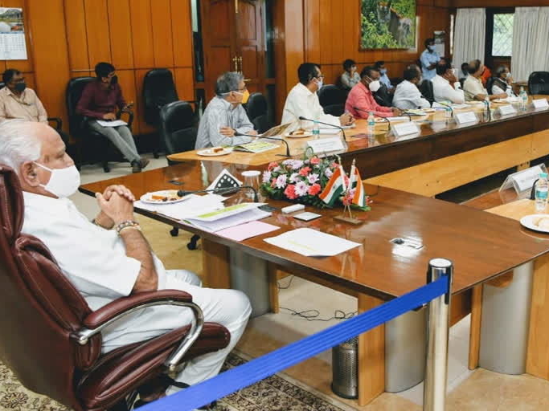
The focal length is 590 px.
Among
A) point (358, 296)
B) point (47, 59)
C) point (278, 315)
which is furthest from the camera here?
point (47, 59)

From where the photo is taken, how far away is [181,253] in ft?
13.4

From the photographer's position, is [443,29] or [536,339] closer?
[536,339]

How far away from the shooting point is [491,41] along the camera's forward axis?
493 inches

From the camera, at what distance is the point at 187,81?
26.5 ft

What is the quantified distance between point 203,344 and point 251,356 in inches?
35.9

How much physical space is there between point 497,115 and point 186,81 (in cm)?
422

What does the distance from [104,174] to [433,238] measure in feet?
17.4

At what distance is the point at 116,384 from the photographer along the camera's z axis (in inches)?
63.1

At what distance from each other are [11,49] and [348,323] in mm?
6253

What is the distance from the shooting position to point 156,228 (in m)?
4.67

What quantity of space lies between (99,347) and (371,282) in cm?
78

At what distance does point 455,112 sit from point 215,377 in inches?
211

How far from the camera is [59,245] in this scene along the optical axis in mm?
1575

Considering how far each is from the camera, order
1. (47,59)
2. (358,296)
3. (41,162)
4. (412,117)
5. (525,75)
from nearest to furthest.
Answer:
(41,162), (358,296), (412,117), (47,59), (525,75)

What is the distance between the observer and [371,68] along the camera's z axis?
6366mm

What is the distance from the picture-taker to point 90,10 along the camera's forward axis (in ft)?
22.9

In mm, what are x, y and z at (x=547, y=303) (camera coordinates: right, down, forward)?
(1094, 391, 2377)

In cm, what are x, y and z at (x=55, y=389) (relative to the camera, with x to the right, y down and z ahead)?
(-58, 49, 157)

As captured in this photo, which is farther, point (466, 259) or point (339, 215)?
point (339, 215)

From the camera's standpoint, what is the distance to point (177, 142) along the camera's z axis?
4255mm

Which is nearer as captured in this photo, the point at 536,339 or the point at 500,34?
the point at 536,339

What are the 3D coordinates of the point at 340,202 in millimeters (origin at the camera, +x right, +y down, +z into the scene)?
(279, -12, 2501)
